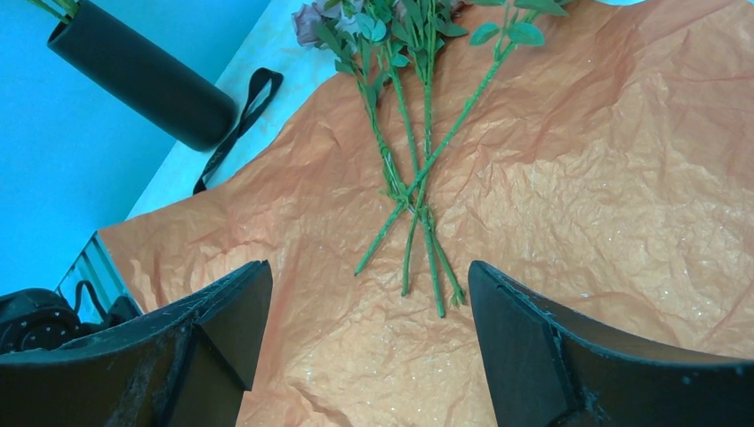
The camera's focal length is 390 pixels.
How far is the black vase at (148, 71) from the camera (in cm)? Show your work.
Real span ≈ 8.5 cm
Opposite edges: (126, 103), (163, 50)
Span in the image = √((163 − 126)² + (103 − 50)²) = 65 px
Depth = focal length × real span / span in the image = 390 × 8.5 / 65 = 51.0 cm
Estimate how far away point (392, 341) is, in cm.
30.7
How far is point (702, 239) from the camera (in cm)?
22.3
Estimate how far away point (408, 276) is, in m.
0.32
